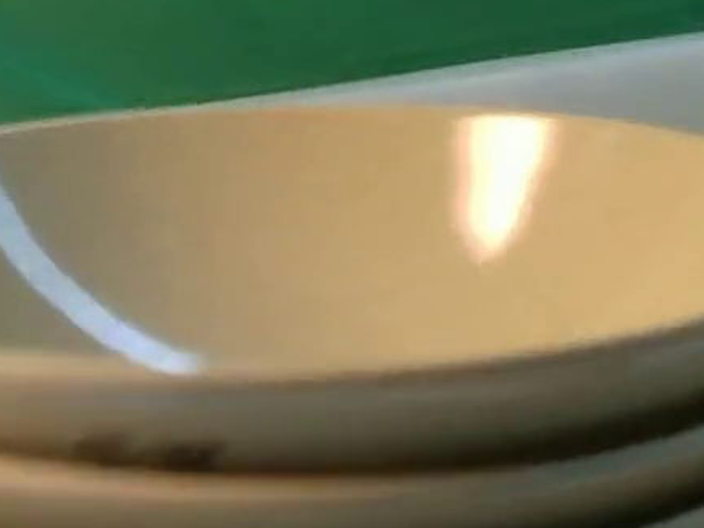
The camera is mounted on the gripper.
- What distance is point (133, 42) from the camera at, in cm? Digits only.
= 65.5
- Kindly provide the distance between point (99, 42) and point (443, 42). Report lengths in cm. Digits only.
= 15.4
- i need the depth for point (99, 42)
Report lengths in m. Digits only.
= 0.655
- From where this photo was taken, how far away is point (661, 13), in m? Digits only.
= 0.654
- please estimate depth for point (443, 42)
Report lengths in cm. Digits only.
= 65.8
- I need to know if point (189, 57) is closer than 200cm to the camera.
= Yes
